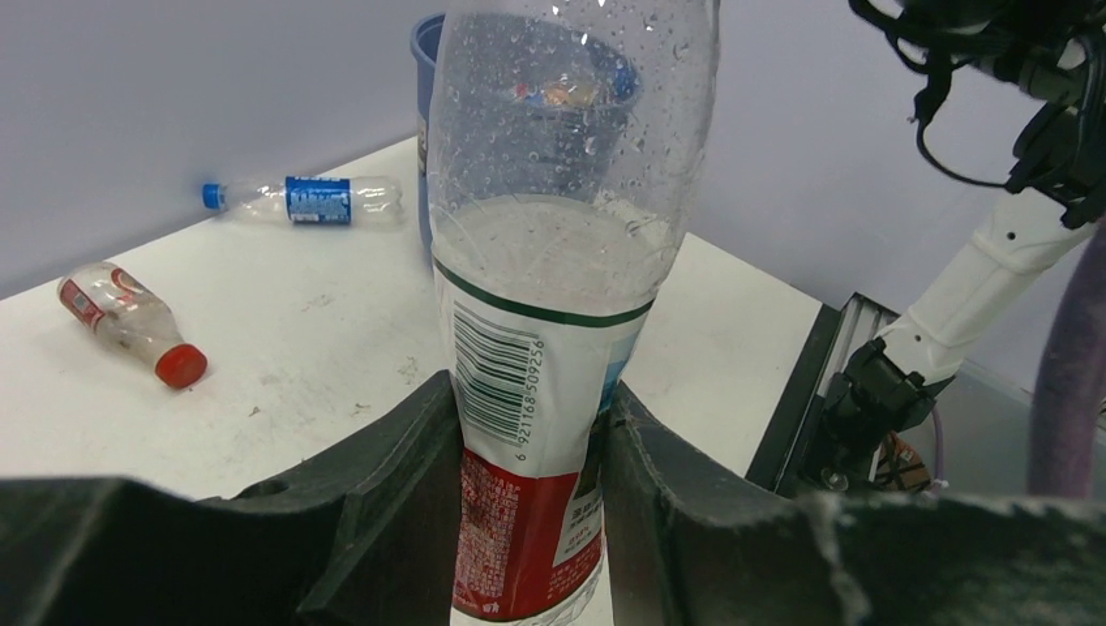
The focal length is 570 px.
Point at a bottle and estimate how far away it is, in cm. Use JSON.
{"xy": [116, 307], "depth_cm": 52.2}
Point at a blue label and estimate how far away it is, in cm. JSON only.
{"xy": [316, 196], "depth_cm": 69.8}
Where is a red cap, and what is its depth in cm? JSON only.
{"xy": [181, 364], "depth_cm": 51.3}
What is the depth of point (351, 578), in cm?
6.3
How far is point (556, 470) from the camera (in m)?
0.121
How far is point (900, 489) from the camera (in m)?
0.624
